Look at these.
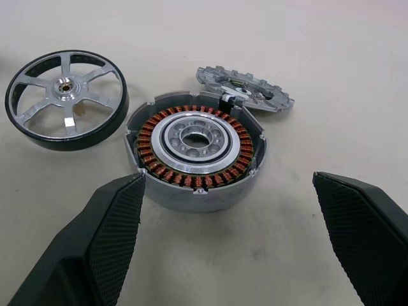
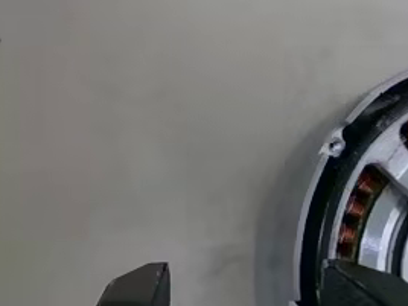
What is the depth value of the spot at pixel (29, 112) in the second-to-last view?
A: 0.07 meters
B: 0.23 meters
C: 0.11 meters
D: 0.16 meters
D
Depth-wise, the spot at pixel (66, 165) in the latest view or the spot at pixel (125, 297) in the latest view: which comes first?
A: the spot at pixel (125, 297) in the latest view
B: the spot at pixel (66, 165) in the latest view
A
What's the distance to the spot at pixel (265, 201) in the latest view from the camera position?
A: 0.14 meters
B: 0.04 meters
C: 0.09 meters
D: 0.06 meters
A
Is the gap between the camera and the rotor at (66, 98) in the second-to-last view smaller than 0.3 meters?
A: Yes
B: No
A
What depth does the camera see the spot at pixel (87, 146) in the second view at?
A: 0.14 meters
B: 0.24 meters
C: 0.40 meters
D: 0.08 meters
A
